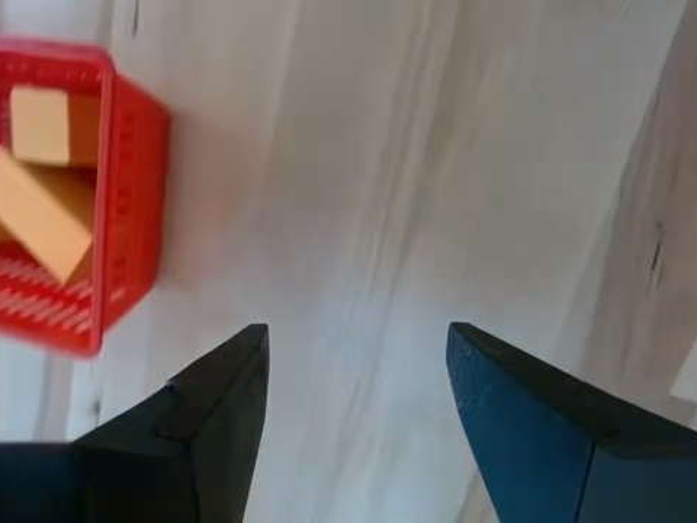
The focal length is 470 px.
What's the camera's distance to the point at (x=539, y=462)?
It's roughly 7.1 cm from the lens.

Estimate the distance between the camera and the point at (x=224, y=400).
It's about 6.9 cm away.

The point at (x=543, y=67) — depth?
I'd say 17.6 cm.

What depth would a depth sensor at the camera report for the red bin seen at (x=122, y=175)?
Maybe 17.4 cm.

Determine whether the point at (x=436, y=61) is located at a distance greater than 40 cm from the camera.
no

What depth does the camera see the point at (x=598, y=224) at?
Its depth is about 18.0 cm.

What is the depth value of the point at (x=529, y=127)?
I'd estimate 18.0 cm.

